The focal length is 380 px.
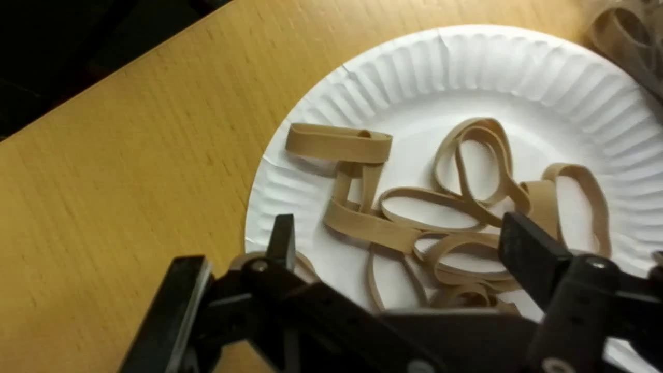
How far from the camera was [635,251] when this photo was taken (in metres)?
0.19

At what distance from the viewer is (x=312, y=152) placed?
0.666ft

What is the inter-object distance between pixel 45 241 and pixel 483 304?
27.0 cm

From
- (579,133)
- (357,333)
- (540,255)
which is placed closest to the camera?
(357,333)

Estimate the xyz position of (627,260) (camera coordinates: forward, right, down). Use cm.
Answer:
(19.3, 15.1, 3.7)

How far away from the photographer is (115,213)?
9.30 inches

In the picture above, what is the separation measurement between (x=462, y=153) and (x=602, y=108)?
6.7cm

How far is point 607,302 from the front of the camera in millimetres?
91

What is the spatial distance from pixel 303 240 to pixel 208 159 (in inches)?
2.92

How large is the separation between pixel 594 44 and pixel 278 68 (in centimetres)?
16.3

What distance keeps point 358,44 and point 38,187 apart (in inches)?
8.58

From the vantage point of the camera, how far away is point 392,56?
19.6 cm

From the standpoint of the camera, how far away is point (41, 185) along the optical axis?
0.790 feet

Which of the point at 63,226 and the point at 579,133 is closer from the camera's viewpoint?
the point at 579,133

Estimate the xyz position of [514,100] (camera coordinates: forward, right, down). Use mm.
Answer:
(192, 92, -44)

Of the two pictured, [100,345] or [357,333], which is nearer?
[357,333]

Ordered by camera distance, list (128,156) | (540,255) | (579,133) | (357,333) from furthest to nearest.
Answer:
(128,156)
(579,133)
(540,255)
(357,333)

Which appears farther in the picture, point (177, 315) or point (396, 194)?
point (396, 194)

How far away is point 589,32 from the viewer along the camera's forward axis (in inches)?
7.38

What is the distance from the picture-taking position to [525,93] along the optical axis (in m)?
0.19

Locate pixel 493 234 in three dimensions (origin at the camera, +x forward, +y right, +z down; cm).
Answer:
(20.3, 8.7, 2.5)

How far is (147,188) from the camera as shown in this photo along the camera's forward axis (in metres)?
0.23

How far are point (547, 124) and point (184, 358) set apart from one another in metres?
0.19
